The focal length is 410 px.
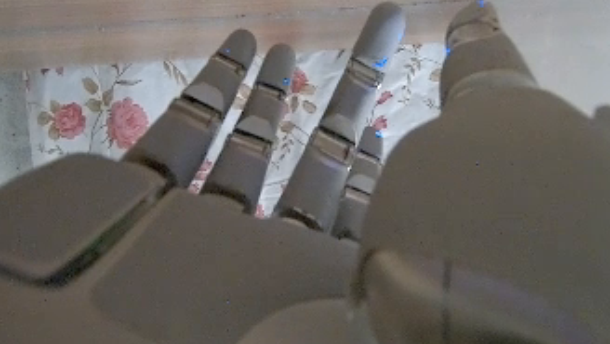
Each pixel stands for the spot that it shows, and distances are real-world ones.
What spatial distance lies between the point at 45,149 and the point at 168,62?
22.4 cm

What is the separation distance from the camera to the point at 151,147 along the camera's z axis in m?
0.116

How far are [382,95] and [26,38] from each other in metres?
0.436

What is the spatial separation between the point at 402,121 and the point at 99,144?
45.2cm

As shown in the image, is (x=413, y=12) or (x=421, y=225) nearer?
(x=421, y=225)

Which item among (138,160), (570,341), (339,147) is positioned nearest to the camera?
(570,341)

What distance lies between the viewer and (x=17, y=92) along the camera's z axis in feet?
2.277

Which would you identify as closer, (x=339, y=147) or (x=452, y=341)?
(x=452, y=341)

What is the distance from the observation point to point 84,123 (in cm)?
62.2

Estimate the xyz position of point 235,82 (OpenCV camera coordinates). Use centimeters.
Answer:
(-2.5, -3.1, 15.0)

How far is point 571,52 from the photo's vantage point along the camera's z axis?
0.816 ft

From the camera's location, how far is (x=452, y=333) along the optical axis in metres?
0.046

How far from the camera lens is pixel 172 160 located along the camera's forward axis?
0.379ft

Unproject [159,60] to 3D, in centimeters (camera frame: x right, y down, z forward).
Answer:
(-20.2, -14.6, 57.6)

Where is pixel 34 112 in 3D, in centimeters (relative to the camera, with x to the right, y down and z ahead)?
(-39.7, -8.4, 62.6)

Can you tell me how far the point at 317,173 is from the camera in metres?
0.132

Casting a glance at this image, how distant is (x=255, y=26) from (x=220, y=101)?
25.5 cm

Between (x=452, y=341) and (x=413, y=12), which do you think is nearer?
(x=452, y=341)

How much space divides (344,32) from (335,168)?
0.327 meters

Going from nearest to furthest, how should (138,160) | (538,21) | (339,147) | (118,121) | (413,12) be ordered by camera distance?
(138,160) < (339,147) < (538,21) < (413,12) < (118,121)

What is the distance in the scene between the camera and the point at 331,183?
0.431 feet

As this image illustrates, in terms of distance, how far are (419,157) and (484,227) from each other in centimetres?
1.4

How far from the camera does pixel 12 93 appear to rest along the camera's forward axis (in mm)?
695
